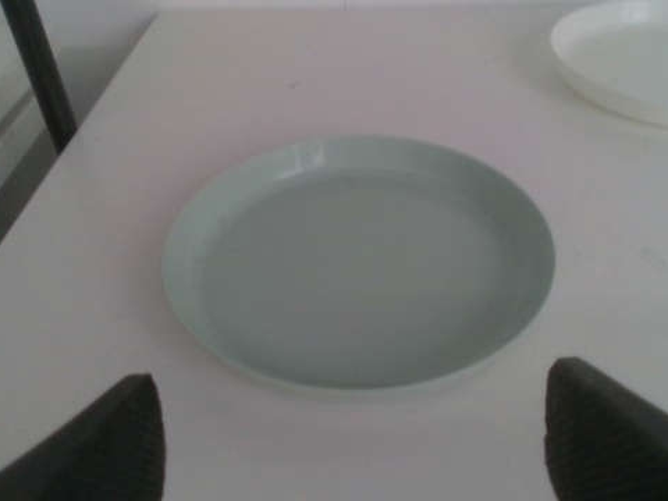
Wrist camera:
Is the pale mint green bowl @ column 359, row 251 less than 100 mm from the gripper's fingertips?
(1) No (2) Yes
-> (1) No
